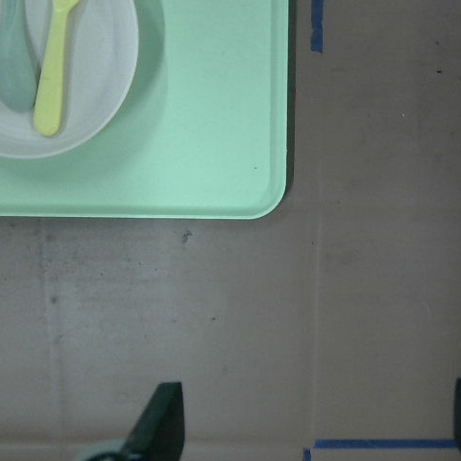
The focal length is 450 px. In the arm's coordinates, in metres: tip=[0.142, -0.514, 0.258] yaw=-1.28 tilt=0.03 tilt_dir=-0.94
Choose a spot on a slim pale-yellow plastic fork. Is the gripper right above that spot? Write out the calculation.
Slim pale-yellow plastic fork: pixel (49, 98)
Spot straight below the gripper: (291, 269)
Error right in the image: about -0.199 m
Error up in the image: about 0.155 m
Image right, in the arm's axes = (cos(yaw), sin(yaw)) = (cos(-1.28), sin(-1.28)) = (0.287, -0.958)
Image up, in the arm's axes = (-sin(yaw), cos(yaw)) = (0.958, 0.287)
Move = error right * image right + error up * image up = -0.199 * (0.287, -0.958) + 0.155 * (0.958, 0.287) = (0.091, 0.235) m
Goal = tip + move = (0.142, -0.514) + (0.091, 0.235) = (0.233, -0.279) m
Length of the move = sqrt(0.091^2 + 0.235^2) = 0.252 m
Lined up (within 0.02 m)? 0.252 >= 0.02, so no
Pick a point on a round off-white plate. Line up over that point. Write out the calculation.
Round off-white plate: pixel (103, 31)
Spot straight below the gripper: (291, 269)
Error right in the image: about -0.152 m
Error up in the image: about 0.209 m
Image right, in the arm's axes = (cos(yaw), sin(yaw)) = (cos(-1.28), sin(-1.28)) = (0.287, -0.958)
Image up, in the arm's axes = (-sin(yaw), cos(yaw)) = (0.958, 0.287)
Move = error right * image right + error up * image up = -0.152 * (0.287, -0.958) + 0.209 * (0.958, 0.287) = (0.157, 0.206) m
Goal = tip + move = (0.142, -0.514) + (0.157, 0.206) = (0.299, -0.308) m
Length of the move = sqrt(0.157^2 + 0.206^2) = 0.259 m
Lined up to begin with (within 0.02 m)? 0.259 >= 0.02, so no
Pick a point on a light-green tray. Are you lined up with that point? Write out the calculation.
Light-green tray: pixel (195, 144)
Spot straight below the gripper: (291, 269)
Error right in the image: about -0.081 m
Error up in the image: about 0.115 m
Image right, in the arm's axes = (cos(yaw), sin(yaw)) = (cos(-1.28), sin(-1.28)) = (0.287, -0.958)
Image up, in the arm's axes = (-sin(yaw), cos(yaw)) = (0.958, 0.287)
Move = error right * image right + error up * image up = -0.081 * (0.287, -0.958) + 0.115 * (0.958, 0.287) = (0.087, 0.111) m
Goal = tip + move = (0.142, -0.514) + (0.087, 0.111) = (0.229, -0.403) m
Length of the move = sqrt(0.087^2 + 0.111^2) = 0.141 m
Lined up (within 0.02 m)? 0.141 >= 0.02, so no
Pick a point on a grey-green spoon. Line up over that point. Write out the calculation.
Grey-green spoon: pixel (13, 67)
Spot straight below the gripper: (291, 269)
Error right in the image: about -0.224 m
Error up in the image: about 0.180 m
Image right, in the arm's axes = (cos(yaw), sin(yaw)) = (cos(-1.28), sin(-1.28)) = (0.287, -0.958)
Image up, in the arm's axes = (-sin(yaw), cos(yaw)) = (0.958, 0.287)
Move = error right * image right + error up * image up = -0.224 * (0.287, -0.958) + 0.180 * (0.958, 0.287) = (0.108, 0.266) m
Goal = tip + move = (0.142, -0.514) + (0.108, 0.266) = (0.250, -0.248) m
Length of the move = sqrt(0.108^2 + 0.266^2) = 0.287 m
Lined up to begin with (within 0.02 m)? 0.287 >= 0.02, so no
